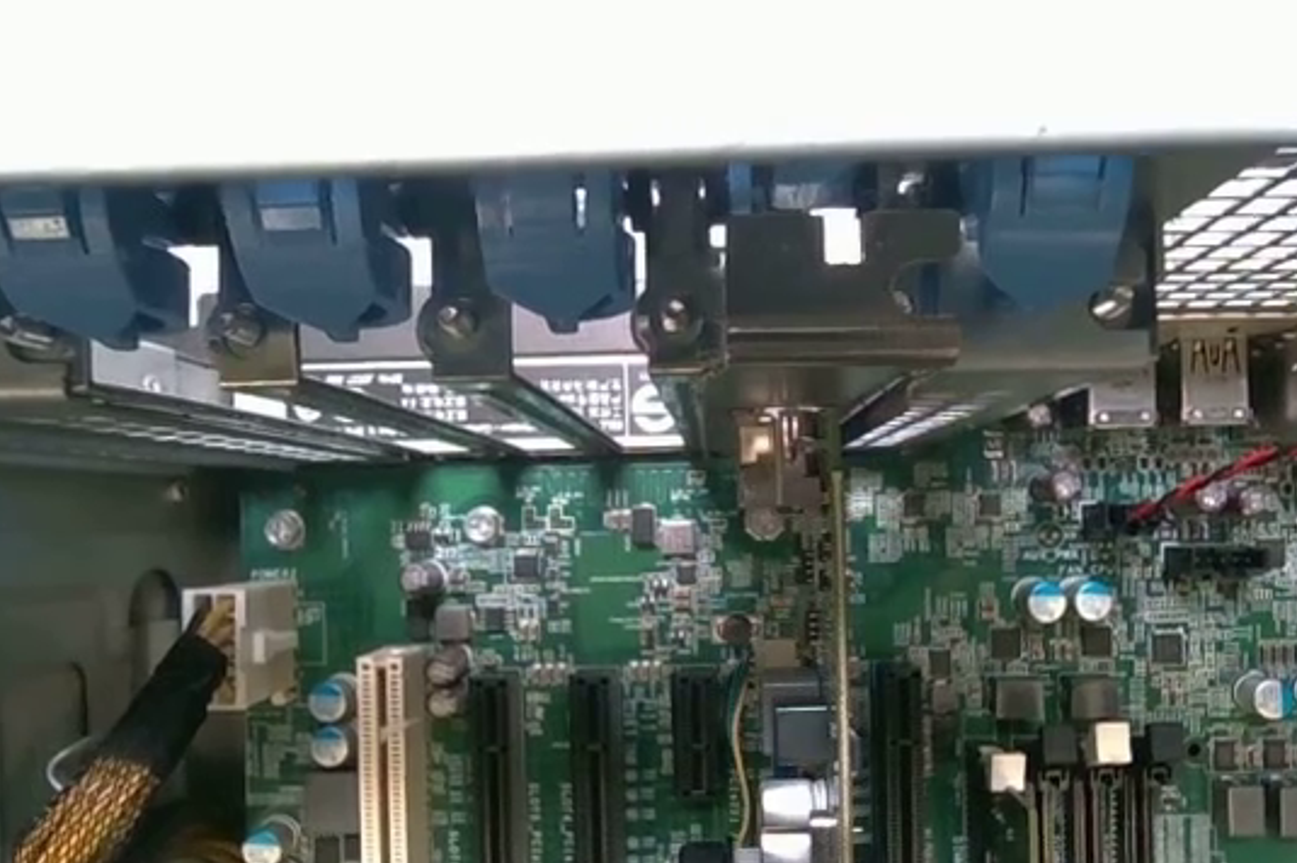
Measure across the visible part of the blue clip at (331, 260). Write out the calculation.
Physical size ~ 1.4 cm
Opposite edges: (236, 260), (410, 260)
Size in pixels = 410 - 236 = 174 px
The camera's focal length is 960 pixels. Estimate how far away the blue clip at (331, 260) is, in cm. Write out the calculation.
Distance from the camera = focal length * physical size / size in pixels = 960 * 1.4 / 174 = 7.7 cm
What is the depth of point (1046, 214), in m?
0.08
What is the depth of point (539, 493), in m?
0.20
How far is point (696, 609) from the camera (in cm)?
19.8
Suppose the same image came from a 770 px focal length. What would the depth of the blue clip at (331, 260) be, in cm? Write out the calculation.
Distance from the camera = focal length * physical size / size in pixels = 770 * 1.4 / 174 = 6.2 cm
